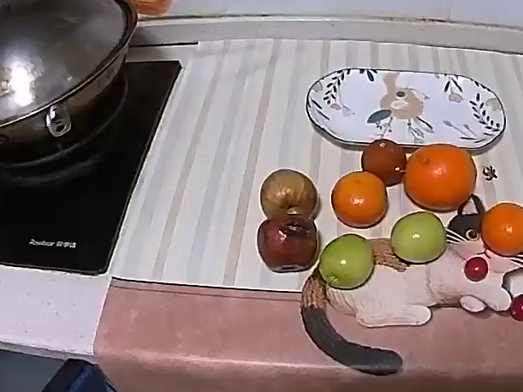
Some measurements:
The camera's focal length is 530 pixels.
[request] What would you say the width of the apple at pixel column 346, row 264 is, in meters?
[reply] about 0.056 m
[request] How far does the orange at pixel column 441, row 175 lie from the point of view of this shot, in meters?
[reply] about 0.585 m
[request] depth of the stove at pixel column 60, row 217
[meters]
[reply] about 0.616 m
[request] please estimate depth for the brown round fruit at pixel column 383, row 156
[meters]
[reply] about 0.615 m
